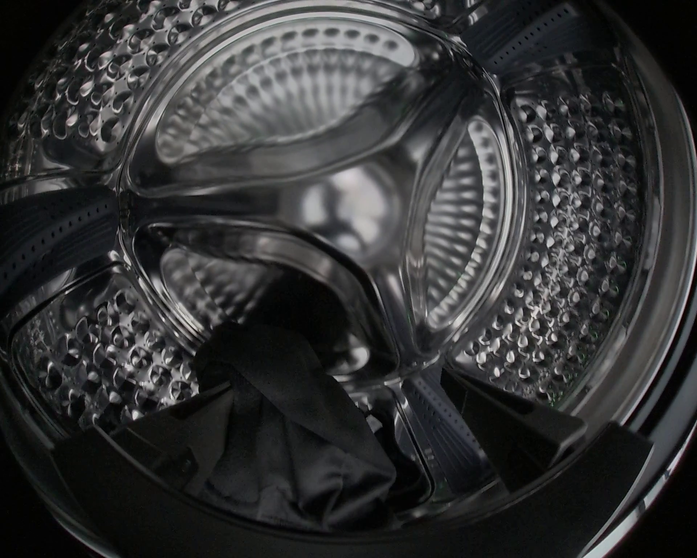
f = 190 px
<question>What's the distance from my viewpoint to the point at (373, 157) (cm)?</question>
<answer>13.6 centimetres</answer>
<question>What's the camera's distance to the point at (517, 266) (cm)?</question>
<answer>20.9 centimetres</answer>
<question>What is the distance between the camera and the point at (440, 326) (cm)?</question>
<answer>25.0 centimetres</answer>
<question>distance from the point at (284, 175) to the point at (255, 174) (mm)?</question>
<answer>25 millimetres</answer>
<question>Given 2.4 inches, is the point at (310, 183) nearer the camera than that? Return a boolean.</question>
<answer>false</answer>
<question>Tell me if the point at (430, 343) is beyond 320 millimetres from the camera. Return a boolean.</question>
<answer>false</answer>
